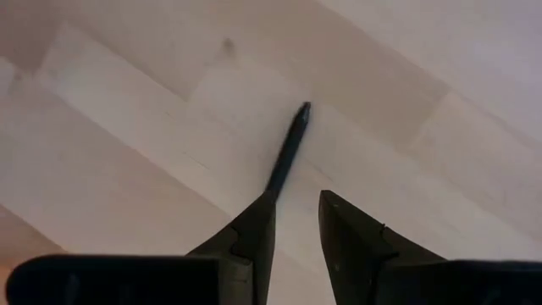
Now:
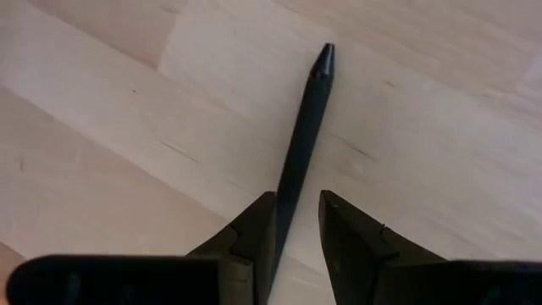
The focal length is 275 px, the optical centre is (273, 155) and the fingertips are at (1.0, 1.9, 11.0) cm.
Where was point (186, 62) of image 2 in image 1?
[209, 99]
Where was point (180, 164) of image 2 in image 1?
[196, 170]
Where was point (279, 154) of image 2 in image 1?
[266, 168]
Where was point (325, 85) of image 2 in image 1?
[302, 126]
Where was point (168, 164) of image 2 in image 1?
[186, 170]
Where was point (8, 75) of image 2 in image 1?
[65, 88]
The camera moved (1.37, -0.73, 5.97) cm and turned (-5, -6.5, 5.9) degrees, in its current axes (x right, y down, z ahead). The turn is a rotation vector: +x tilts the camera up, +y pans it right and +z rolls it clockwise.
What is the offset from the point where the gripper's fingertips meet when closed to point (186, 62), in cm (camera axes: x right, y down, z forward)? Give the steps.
Same point in image 1: (209, 99)
Lens distortion: small
With the camera's turn undone = (209, 99) rotated by (5, 6.5, -5.9) degrees = (234, 80)
Disparity in x = 234 - 186 = 48 px
Pixels from centre = 234 - 273 = -39 px
Depth = (focal length · move right - pixels from centre · move ahead) / disparity = (275 · 1.37 - (-39) · 5.97) / 48 = (376.75 - (-232.83)) / 48 = 609.58 / 48 = 12.7 cm
Right of the camera = (x - centre x) · depth / focal length = (186 - 273) · 12.7 / 275 = -4.0 cm
Down from the camera = (y - centre y) · depth / focal length = (62 - 155) · 12.7 / 275 = -4.3 cm
Offset = (right, down, depth) - fingertips = (-4.0, -4.3, 12.7) - (1.0, 1.9, 11.0) = (-5.0, -6.2, 1.7) cm
Between the fingers? no
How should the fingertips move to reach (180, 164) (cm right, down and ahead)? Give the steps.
Same point in image 1: (196, 170)
Lens distortion: small
With the camera's turn undone = (196, 170) rotated by (5, 6.5, -5.9) degrees = (229, 152)
Disparity in x = 229 - 180 = 49 px
Pixels from centre = 229 - 273 = -44 px
Depth = (focal length · move right - pixels from centre · move ahead) / disparity = (275 · 1.37 - (-44) · 5.97) / 49 = (376.75 - (-262.68)) / 49 = 639.43 / 49 = 13.0 cm
Right of the camera = (x - centre x) · depth / focal length = (180 - 273) · 13.0 / 275 = -4.4 cm
Down from the camera = (y - centre y) · depth / focal length = (164 - 155) · 13.0 / 275 = 0.4 cm
Offset = (right, down, depth) - fingertips = (-4.4, 0.4, 13.0) - (1.0, 1.9, 11.0) = (-5.4, -1.5, 2.0) cm
Between the fingers? no
